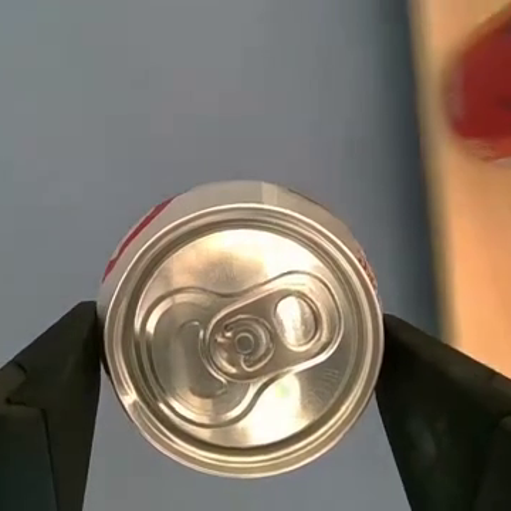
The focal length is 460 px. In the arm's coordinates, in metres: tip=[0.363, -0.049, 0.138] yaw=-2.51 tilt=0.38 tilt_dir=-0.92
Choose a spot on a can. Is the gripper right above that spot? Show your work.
Can: pixel (242, 311)
Where the gripper would land: (245, 336)
Gap right in the image ≈ -0.001 m
Gap up in the image ≈ 0.007 m
Image right, in the arm's axes = (cos(yaw), sin(yaw)) = (cos(-2.51), sin(-2.51)) = (-0.807, -0.590)
Image up, in the arm's axes = (-sin(yaw), cos(yaw)) = (0.590, -0.807)
Move = gap right × image right + gap up × image up = -0.001 × (-0.807, -0.590) + 0.007 × (0.590, -0.807) = (0.005, -0.005) m
Target = tip + move = (0.363, -0.049) + (0.005, -0.005) = (0.368, -0.054) m
Distance to move = √(0.005² + (-0.005)²) = 0.007 m
Lined up (within 0.02 m)? 0.007 < 0.02, so yes
